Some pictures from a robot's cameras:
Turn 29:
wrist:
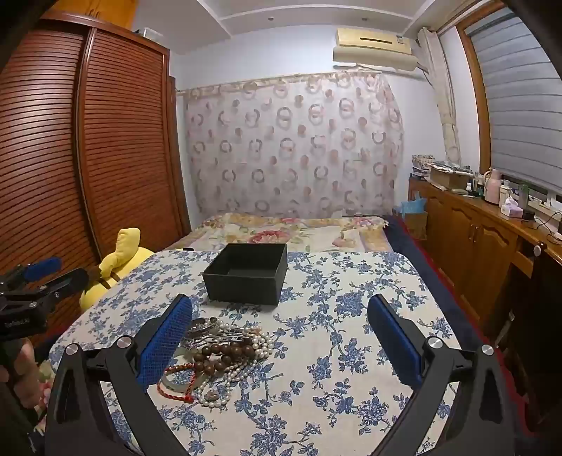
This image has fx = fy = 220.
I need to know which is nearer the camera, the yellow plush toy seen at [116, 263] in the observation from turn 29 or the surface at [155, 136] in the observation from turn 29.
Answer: The yellow plush toy seen at [116, 263] in the observation from turn 29
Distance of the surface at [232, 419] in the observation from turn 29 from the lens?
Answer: 0.167 meters
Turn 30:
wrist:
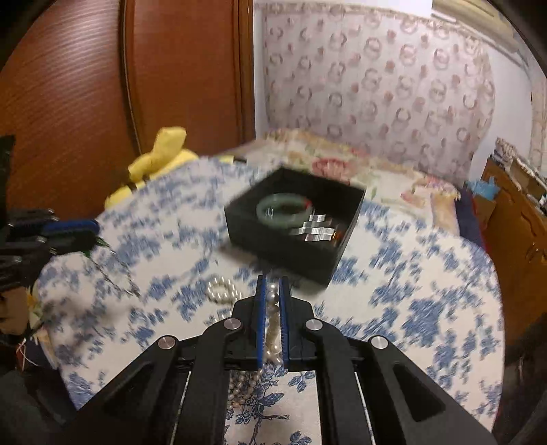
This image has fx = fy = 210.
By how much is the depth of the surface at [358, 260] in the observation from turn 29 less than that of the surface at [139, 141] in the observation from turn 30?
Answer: 0.248 meters
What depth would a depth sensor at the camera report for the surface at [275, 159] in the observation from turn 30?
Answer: 1.071 meters
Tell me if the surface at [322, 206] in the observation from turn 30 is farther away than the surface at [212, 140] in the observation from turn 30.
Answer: No
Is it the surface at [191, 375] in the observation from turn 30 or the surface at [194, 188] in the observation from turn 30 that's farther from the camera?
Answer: The surface at [194, 188] in the observation from turn 30
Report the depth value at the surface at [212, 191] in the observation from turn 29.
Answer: 2.335 meters
